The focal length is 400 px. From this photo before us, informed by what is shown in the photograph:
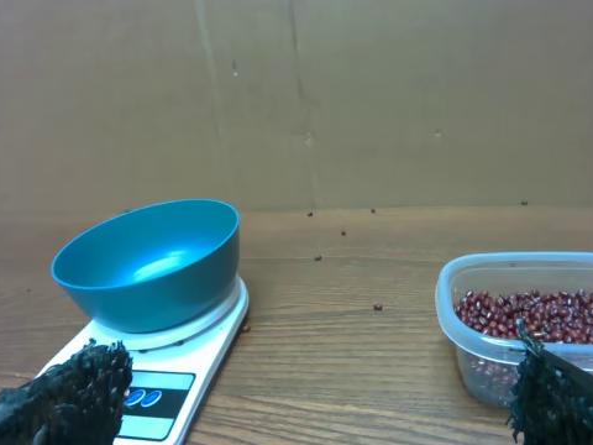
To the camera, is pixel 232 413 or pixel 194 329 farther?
pixel 194 329

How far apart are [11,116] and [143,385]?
64.7 cm

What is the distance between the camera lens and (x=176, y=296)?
33.1 centimetres

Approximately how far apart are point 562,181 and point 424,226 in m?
0.206

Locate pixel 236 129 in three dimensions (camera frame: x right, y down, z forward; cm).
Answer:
(-9.2, -14.6, 63.6)

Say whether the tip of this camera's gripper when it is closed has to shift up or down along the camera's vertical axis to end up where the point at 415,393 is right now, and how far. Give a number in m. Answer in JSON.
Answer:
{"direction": "down", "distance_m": 0.097}

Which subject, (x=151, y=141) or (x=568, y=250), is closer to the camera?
(x=568, y=250)

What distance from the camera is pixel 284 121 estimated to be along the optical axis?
61.0 cm

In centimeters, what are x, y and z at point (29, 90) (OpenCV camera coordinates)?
(-45.2, -22.3, 71.0)

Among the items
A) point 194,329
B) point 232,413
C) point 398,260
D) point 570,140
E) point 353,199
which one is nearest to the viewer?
point 232,413

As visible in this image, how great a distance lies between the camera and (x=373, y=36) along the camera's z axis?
0.526m

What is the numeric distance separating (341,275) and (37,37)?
616mm

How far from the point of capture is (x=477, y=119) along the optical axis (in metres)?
0.531

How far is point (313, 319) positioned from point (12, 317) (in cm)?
35.8

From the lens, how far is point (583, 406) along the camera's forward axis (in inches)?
2.76

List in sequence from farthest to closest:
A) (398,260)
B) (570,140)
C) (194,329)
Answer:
(570,140), (398,260), (194,329)

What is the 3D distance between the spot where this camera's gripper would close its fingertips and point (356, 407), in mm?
233

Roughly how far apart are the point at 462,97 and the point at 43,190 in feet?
2.502

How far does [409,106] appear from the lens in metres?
0.549

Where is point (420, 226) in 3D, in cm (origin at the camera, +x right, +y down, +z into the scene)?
(17.2, 0.6, 54.3)

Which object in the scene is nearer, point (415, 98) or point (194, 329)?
point (194, 329)

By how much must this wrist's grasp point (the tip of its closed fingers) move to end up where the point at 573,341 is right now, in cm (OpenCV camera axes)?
(18.5, 4.8, 16.7)

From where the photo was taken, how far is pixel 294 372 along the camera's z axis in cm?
34.1

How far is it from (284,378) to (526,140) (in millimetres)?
445

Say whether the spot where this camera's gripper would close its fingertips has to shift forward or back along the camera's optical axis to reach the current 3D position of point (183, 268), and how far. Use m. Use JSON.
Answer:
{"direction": "forward", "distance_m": 0.228}

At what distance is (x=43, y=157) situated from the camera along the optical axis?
0.762m

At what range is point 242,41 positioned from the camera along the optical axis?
0.577m
